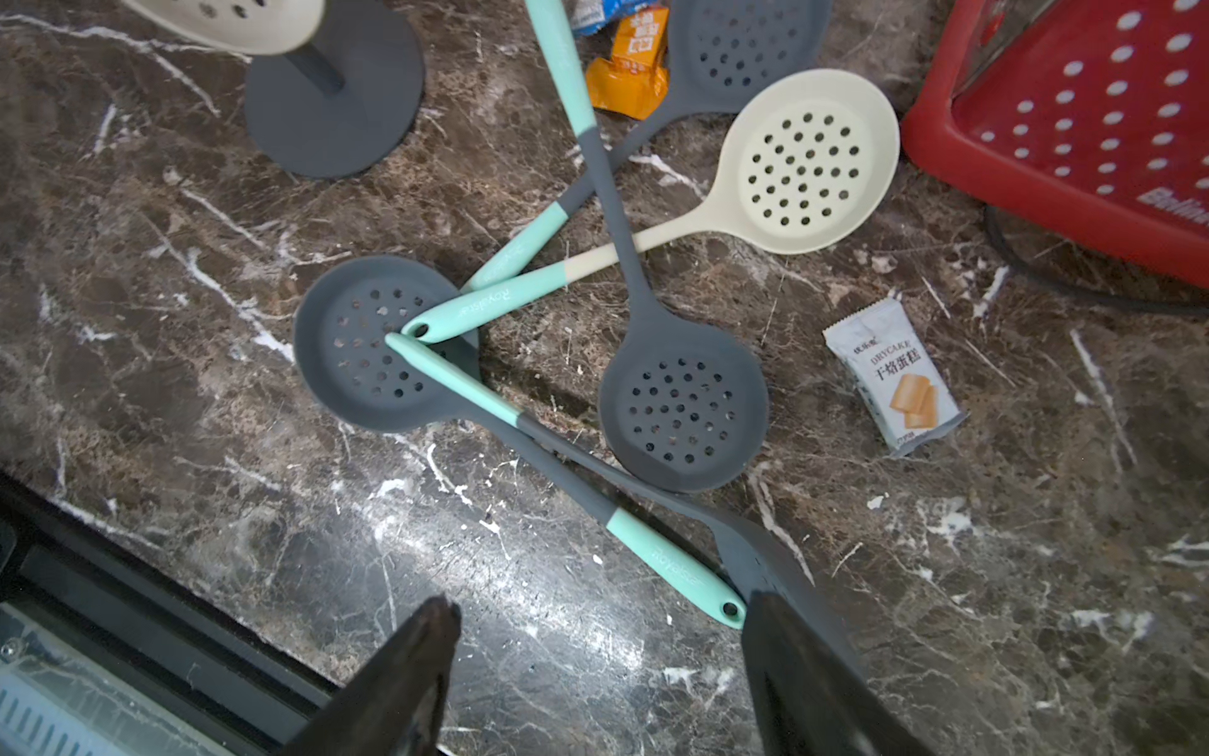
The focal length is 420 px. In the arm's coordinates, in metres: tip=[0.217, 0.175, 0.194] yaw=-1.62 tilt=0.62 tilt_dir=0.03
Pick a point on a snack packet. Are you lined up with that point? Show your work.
Snack packet: pixel (896, 375)
Spot straight below the gripper: (619, 506)
Gap right in the picture ≈ 0.172 m
Gap up in the picture ≈ 0.077 m
Picture right, in the arm's axes = (cos(yaw), sin(yaw)) = (cos(-1.62), sin(-1.62)) = (-0.049, -0.999)
Picture up, in the arm's axes = (-sin(yaw), cos(yaw)) = (0.999, -0.049)
Move = gap right × picture right + gap up × picture up = 0.172 × (-0.049, -0.999) + 0.077 × (0.999, -0.049) = (0.068, -0.176) m
Target = tip + move = (0.217, 0.175) + (0.068, -0.176) = (0.285, -0.001) m
Distance to move = √(0.068² + (-0.176)²) = 0.189 m
Lined up (within 0.02 m)? 0.189 ≥ 0.02, so no
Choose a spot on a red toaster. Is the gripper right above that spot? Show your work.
Red toaster: pixel (1080, 124)
Spot straight below the gripper: (619, 506)
Gap right in the picture ≈ 0.237 m
Gap up in the picture ≈ 0.190 m
Picture right, in the arm's axes = (cos(yaw), sin(yaw)) = (cos(-1.62), sin(-1.62)) = (-0.049, -0.999)
Picture up, in the arm's axes = (-sin(yaw), cos(yaw)) = (0.999, -0.049)
Move = gap right × picture right + gap up × picture up = 0.237 × (-0.049, -0.999) + 0.190 × (0.999, -0.049) = (0.178, -0.246) m
Target = tip + move = (0.217, 0.175) + (0.178, -0.246) = (0.395, -0.071) m
Distance to move = √(0.178² + (-0.246)²) = 0.304 m
Lined up (within 0.02 m)? 0.304 ≥ 0.02, so no
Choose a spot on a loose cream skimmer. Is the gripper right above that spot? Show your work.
Loose cream skimmer: pixel (810, 160)
Spot straight below the gripper: (619, 506)
Gap right in the picture ≈ 0.124 m
Gap up in the picture ≈ 0.208 m
Picture right, in the arm's axes = (cos(yaw), sin(yaw)) = (cos(-1.62), sin(-1.62)) = (-0.049, -0.999)
Picture up, in the arm's axes = (-sin(yaw), cos(yaw)) = (0.999, -0.049)
Move = gap right × picture right + gap up × picture up = 0.124 × (-0.049, -0.999) + 0.208 × (0.999, -0.049) = (0.202, -0.134) m
Target = tip + move = (0.217, 0.175) + (0.202, -0.134) = (0.419, 0.041) m
Distance to move = √(0.202² + (-0.134)²) = 0.242 m
Lined up (within 0.02 m)? 0.242 ≥ 0.02, so no
